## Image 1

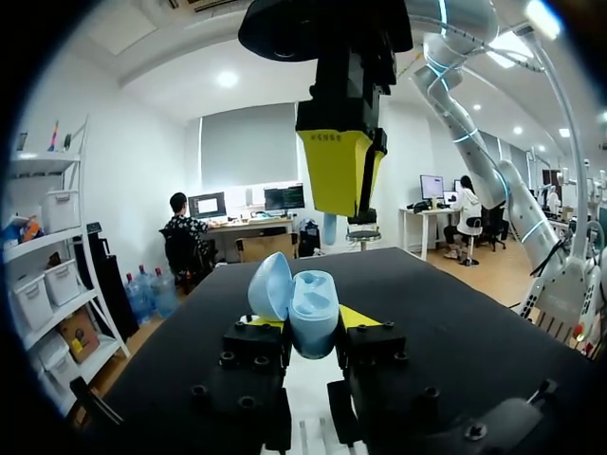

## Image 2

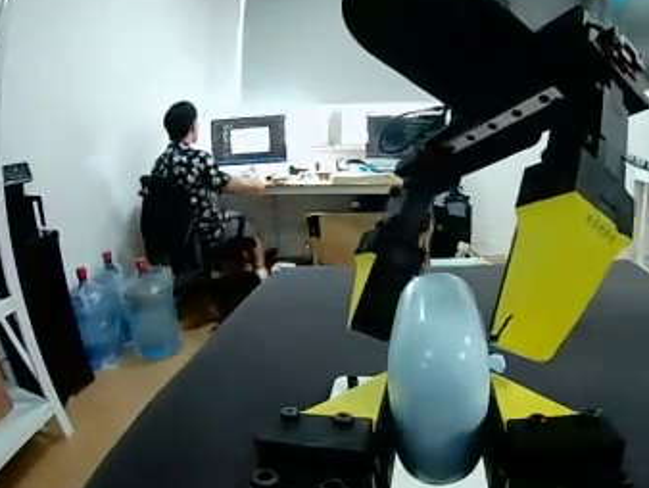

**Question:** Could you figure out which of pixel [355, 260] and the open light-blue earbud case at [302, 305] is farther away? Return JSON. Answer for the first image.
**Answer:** {"value": "pixel [355, 260]"}

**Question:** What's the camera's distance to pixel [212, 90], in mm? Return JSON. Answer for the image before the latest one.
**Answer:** {"value_mm": 1857}

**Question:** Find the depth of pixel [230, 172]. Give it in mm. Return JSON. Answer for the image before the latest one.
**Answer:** {"value_mm": 2680}

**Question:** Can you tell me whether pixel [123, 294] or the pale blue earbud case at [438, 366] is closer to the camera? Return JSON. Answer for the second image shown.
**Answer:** {"value": "pale blue earbud case at [438, 366]"}

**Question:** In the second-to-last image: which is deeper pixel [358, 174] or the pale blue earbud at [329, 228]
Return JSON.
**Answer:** {"value": "pale blue earbud at [329, 228]"}

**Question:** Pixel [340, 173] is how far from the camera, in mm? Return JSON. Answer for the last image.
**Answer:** {"value_mm": 2476}

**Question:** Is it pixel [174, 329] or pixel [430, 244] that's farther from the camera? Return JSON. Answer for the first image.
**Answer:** {"value": "pixel [430, 244]"}

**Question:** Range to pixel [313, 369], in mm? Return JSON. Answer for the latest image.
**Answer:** {"value_mm": 415}

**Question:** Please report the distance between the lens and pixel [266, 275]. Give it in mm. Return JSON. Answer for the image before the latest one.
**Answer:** {"value_mm": 93}

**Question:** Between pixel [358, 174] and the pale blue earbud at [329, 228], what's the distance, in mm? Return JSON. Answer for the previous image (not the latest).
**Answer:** {"value_mm": 41}

